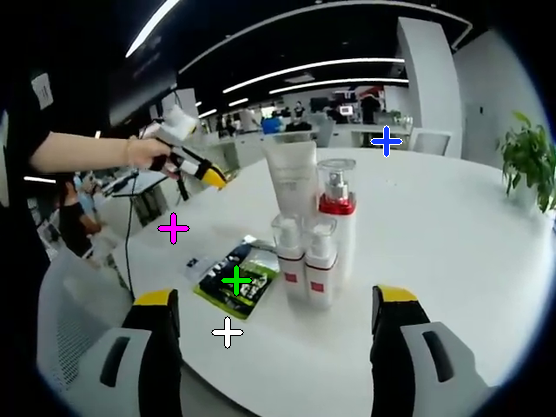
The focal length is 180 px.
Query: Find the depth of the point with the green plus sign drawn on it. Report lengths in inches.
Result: Approximately 10.8 inches.
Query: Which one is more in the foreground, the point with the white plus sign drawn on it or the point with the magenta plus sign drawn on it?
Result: The point with the white plus sign drawn on it.
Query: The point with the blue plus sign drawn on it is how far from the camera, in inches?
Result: Depth: 103.6 inches.
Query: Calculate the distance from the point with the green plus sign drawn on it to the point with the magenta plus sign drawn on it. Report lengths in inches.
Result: 12.7 inches
